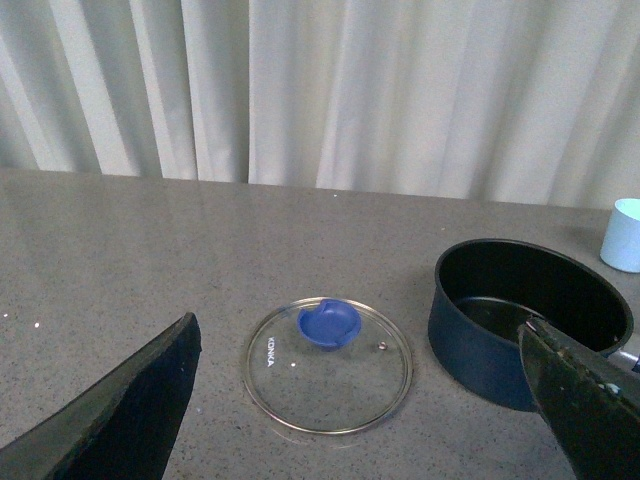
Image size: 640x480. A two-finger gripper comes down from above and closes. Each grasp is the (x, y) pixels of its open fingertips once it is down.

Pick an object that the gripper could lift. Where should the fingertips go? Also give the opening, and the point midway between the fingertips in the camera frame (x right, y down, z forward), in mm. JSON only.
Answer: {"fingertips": [[240, 408], [270, 391]], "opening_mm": 30, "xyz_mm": [-56, 138, 357]}

